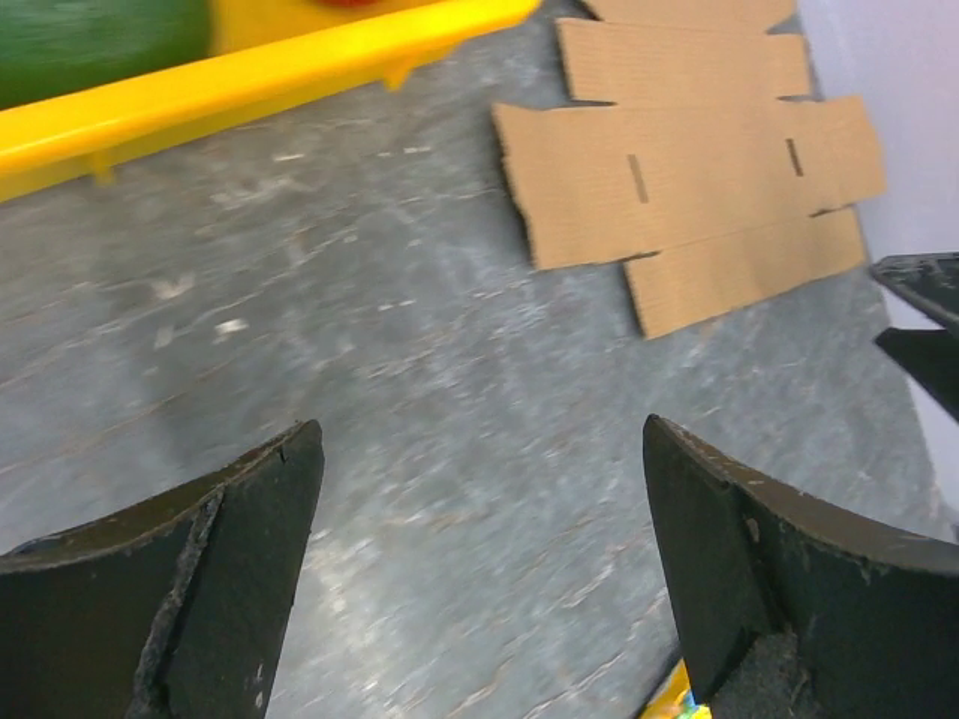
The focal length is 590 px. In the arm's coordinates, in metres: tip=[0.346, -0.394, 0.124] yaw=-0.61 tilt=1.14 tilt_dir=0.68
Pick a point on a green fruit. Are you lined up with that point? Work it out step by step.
Green fruit: pixel (62, 45)
Spot straight below the gripper: (345, 453)
Gap right in the image: about -0.104 m
Gap up in the image: about 0.107 m
Image right, in the arm's axes = (cos(yaw), sin(yaw)) = (cos(-0.61), sin(-0.61)) = (0.820, -0.573)
Image up, in the arm's axes = (-sin(yaw), cos(yaw)) = (0.573, 0.820)
Move = gap right * image right + gap up * image up = -0.104 * (0.820, -0.573) + 0.107 * (0.573, 0.820) = (-0.024, 0.147) m
Goal = tip + move = (0.346, -0.394) + (-0.024, 0.147) = (0.322, -0.247) m
Length of the move = sqrt((-0.024)^2 + 0.147^2) = 0.149 m
Lined up (within 0.02 m)? 0.149 >= 0.02, so no
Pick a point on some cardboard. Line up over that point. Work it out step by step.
Cardboard: pixel (687, 285)
Spot straight below the gripper: (345, 453)
Gap right in the image: about 0.207 m
Gap up in the image: about 0.105 m
Image right, in the arm's axes = (cos(yaw), sin(yaw)) = (cos(-0.61), sin(-0.61)) = (0.820, -0.573)
Image up, in the arm's axes = (-sin(yaw), cos(yaw)) = (0.573, 0.820)
Move = gap right * image right + gap up * image up = 0.207 * (0.820, -0.573) + 0.105 * (0.573, 0.820) = (0.230, -0.033) m
Goal = tip + move = (0.346, -0.394) + (0.230, -0.033) = (0.576, -0.427) m
Length of the move = sqrt(0.230^2 + (-0.033)^2) = 0.232 m
Lined up before the move (within 0.02 m)? 0.232 >= 0.02, so no
